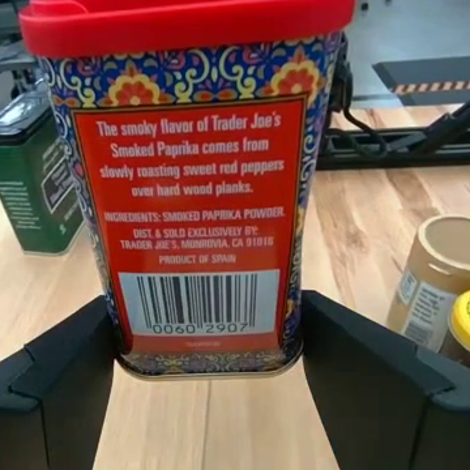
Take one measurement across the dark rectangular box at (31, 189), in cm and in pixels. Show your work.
Physical size ≈ 9.0 cm
Edge pixels: (7, 105), (49, 253)
Size in pixels = √((49 - 7)² + (253 - 105)²) = 154 px
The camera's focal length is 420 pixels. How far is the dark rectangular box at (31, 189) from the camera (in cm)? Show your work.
Depth = focal length × physical size / size in pixels = 420 × 9.0 / 154 = 24.5 cm
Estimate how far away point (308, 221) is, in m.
0.49
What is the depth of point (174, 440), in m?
0.17
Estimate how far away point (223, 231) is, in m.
0.07
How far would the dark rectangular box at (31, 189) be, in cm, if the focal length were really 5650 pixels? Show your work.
Depth = focal length × physical size / size in pixels = 5650 × 9.0 / 154 = 330.2 cm
